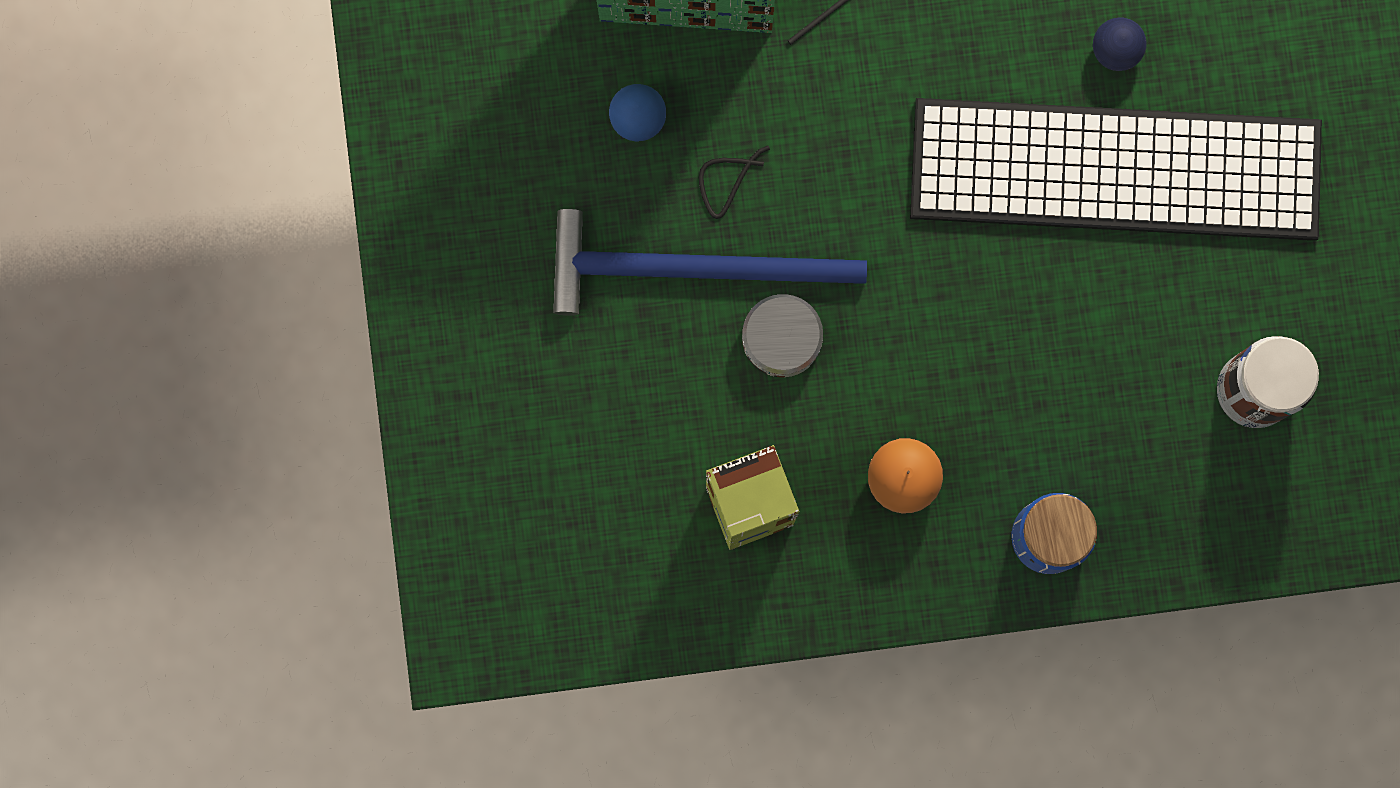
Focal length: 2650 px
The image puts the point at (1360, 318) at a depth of nine feet.
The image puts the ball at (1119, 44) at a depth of nine feet.
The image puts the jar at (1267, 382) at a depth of nine feet.
